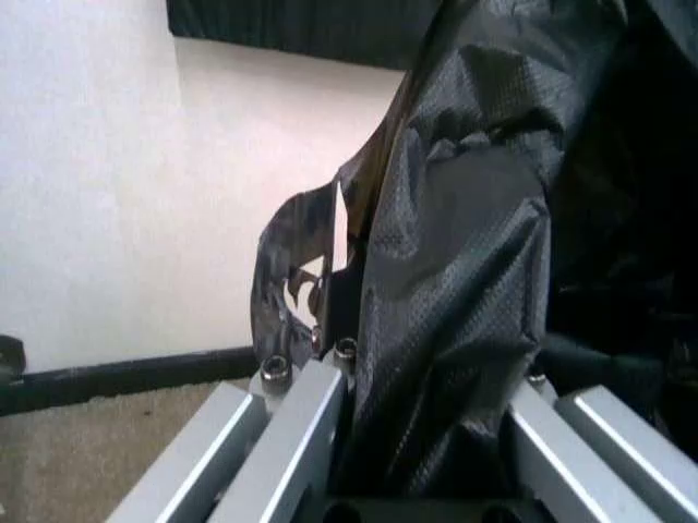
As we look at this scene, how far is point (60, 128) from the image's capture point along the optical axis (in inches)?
13.67

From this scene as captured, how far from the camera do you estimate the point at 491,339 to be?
0.074m

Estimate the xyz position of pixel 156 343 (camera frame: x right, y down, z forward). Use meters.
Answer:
(-0.281, 0.087, 0.516)

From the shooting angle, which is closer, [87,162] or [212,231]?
[87,162]

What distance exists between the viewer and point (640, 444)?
6.7 cm

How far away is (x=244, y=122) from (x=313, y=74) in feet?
0.288

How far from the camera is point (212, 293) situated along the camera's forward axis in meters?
0.501

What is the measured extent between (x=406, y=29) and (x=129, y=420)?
0.543m

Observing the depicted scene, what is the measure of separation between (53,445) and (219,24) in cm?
46.7

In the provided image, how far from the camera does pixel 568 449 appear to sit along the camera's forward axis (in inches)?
2.57

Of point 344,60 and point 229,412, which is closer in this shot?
point 229,412

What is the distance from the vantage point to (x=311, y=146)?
1.437 feet

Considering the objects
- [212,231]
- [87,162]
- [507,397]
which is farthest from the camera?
[212,231]

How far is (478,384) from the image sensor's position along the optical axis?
7.5 cm

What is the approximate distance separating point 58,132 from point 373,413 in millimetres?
418

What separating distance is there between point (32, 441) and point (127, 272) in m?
0.219

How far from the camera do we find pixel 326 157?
1.485 feet

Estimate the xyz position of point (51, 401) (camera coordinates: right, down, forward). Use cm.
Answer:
(-41.6, 14.4, 49.1)

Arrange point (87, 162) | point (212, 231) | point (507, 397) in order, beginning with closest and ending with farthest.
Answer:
1. point (507, 397)
2. point (87, 162)
3. point (212, 231)

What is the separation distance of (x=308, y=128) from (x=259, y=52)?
0.084 meters

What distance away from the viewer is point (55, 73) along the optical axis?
1.066 ft

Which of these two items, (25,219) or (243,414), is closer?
(243,414)

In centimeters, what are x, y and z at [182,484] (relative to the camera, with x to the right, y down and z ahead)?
(-2.9, 2.9, 6.1)
